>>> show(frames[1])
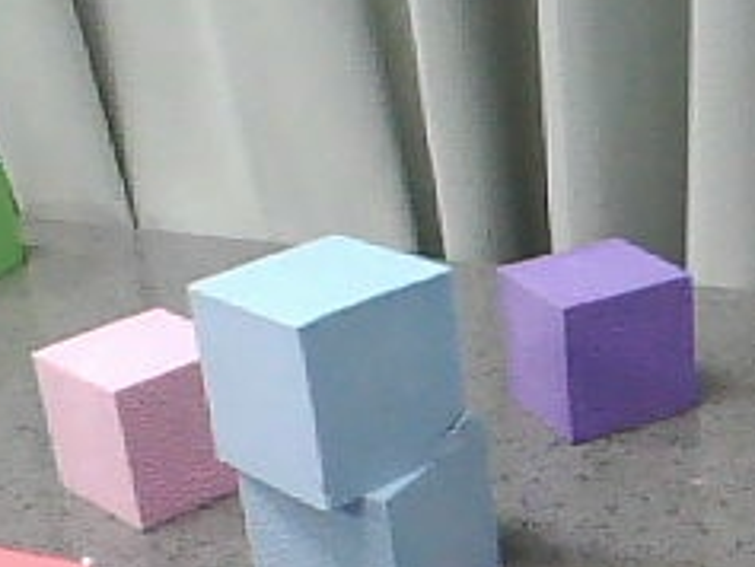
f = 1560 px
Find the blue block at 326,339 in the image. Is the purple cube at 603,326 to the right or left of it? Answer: right
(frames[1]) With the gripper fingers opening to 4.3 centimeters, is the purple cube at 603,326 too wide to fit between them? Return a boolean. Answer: true
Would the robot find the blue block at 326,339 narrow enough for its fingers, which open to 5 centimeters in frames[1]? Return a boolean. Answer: false
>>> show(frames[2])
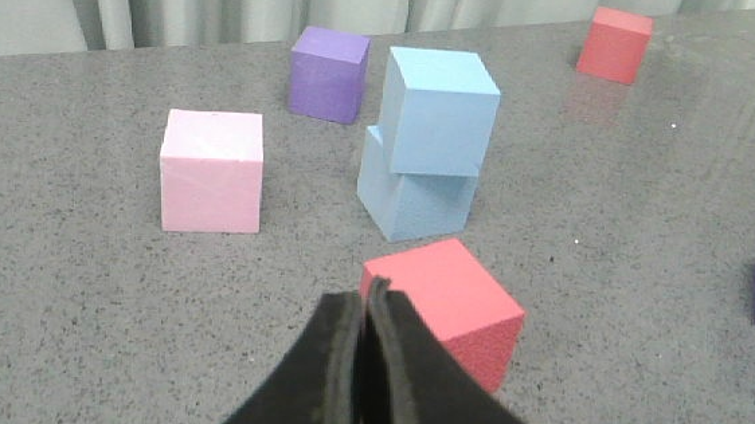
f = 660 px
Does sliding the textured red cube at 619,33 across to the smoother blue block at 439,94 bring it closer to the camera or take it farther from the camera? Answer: closer
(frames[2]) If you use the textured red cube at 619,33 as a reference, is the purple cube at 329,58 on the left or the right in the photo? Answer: left
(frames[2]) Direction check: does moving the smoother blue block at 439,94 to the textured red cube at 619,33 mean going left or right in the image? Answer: right
